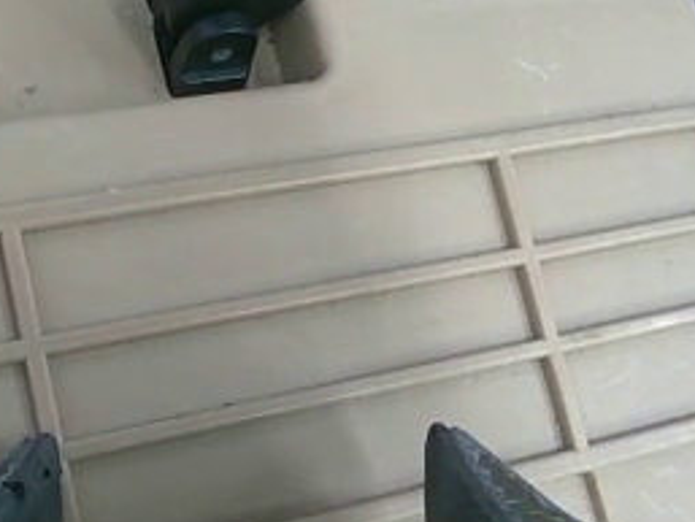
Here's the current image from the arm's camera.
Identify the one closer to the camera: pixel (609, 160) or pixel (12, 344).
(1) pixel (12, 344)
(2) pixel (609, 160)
1
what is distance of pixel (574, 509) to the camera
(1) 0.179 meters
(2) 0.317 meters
1
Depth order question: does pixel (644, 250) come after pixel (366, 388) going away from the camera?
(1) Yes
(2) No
1
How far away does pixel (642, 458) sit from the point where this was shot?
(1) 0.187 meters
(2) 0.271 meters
1
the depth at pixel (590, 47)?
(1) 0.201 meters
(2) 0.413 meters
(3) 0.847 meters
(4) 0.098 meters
1
